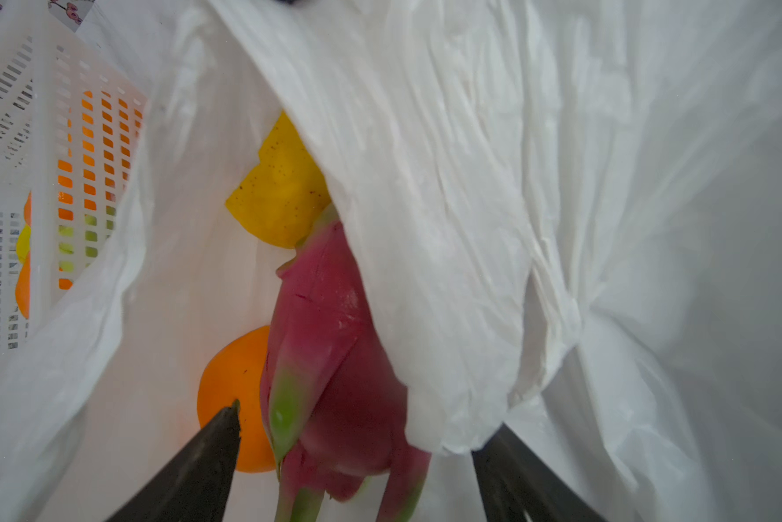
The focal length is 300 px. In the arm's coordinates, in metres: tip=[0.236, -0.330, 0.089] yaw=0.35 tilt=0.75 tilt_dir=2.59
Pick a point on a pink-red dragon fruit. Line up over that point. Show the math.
Pink-red dragon fruit: at (331, 390)
Where the gripper would land: (352, 429)
Error right in the image ≈ -0.005 m
Error up in the image ≈ 0.012 m
Image right, in the arm's axes = (cos(yaw), sin(yaw)) = (cos(0.35), sin(0.35)) = (0.939, 0.343)
Image up, in the arm's axes = (-sin(yaw), cos(yaw)) = (-0.343, 0.939)
Move = error right · image right + error up · image up = -0.005 · (0.939, 0.343) + 0.012 · (-0.343, 0.939) = (-0.009, 0.010) m
New position = tip + move = (0.236, -0.330) + (-0.009, 0.010) = (0.227, -0.320) m
Distance to move = √((-0.009)² + 0.010²) = 0.013 m
Lined up already (within 0.02 m)? 0.013 < 0.02, so yes
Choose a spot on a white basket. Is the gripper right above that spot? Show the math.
White basket: at (84, 105)
Where the gripper would land: (352, 429)
Error right in the image ≈ -0.223 m
Error up in the image ≈ 0.165 m
Image right, in the arm's axes = (cos(yaw), sin(yaw)) = (cos(0.35), sin(0.35)) = (0.939, 0.343)
Image up, in the arm's axes = (-sin(yaw), cos(yaw)) = (-0.343, 0.939)
Move = error right · image right + error up · image up = -0.223 · (0.939, 0.343) + 0.165 · (-0.343, 0.939) = (-0.266, 0.078) m
New position = tip + move = (0.236, -0.330) + (-0.266, 0.078) = (-0.030, -0.252) m
Distance to move = √((-0.266)² + 0.078²) = 0.277 m
Lined up (within 0.02 m)? 0.277 ≥ 0.02, so no
